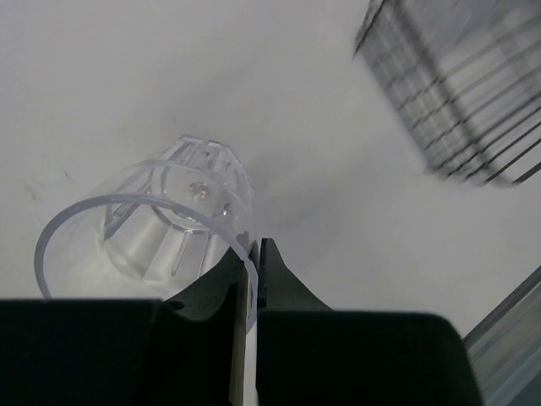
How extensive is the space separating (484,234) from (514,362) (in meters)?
0.17

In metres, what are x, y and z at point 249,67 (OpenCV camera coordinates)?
(-0.023, -0.164, 0.393)

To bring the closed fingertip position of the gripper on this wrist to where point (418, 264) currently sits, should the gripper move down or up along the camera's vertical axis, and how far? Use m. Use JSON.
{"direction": "down", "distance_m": 0.057}

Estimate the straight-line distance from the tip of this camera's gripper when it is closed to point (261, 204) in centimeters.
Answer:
23.7

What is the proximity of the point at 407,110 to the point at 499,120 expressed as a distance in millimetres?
141

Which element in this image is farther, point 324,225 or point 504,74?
point 504,74

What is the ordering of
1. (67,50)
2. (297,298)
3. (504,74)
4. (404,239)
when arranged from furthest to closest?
(504,74) > (404,239) > (67,50) > (297,298)

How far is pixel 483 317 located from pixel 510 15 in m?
0.42

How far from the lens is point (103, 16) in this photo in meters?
0.36

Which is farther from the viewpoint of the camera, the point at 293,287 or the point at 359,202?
the point at 359,202

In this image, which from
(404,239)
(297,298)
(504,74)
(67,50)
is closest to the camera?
(297,298)

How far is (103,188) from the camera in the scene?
0.35m

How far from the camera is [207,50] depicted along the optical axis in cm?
38.4

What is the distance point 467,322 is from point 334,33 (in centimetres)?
41.0

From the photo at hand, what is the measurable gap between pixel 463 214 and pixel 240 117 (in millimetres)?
316

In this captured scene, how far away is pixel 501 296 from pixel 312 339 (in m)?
0.52

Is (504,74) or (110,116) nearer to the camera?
(110,116)

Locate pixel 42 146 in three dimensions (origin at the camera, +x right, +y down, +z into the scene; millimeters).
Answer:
(-239, -62, 346)

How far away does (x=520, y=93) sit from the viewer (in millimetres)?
462

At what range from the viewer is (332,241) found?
398 mm

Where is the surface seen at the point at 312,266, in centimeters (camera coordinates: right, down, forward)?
(5.1, 7.3, 39.2)

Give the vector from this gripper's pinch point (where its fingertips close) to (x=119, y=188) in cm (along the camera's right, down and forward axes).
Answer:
(-15.2, -3.6, 20.0)

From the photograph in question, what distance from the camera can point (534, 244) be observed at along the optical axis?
1.485 ft

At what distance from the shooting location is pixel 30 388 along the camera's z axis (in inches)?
1.17

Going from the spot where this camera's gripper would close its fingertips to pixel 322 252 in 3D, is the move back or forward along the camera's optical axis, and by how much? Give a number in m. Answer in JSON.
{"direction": "forward", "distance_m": 0.246}

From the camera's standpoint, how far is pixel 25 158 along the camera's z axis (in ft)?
1.12

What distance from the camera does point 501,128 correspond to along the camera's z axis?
453mm
